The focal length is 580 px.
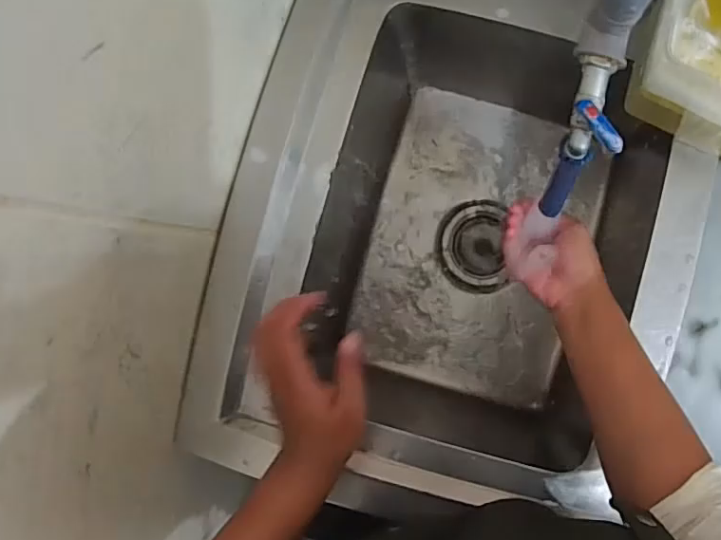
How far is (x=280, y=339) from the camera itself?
426 millimetres

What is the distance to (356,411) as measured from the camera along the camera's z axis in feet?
1.366

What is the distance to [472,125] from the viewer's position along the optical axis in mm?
788

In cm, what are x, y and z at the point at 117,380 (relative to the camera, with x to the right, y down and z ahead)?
(-19.3, 8.5, 42.5)

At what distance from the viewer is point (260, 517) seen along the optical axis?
40.0 cm

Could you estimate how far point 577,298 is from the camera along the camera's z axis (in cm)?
48.1

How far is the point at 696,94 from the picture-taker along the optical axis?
1.306 feet

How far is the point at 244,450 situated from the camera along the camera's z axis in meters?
0.561

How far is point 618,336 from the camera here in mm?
451

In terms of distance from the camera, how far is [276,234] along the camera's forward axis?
544 mm
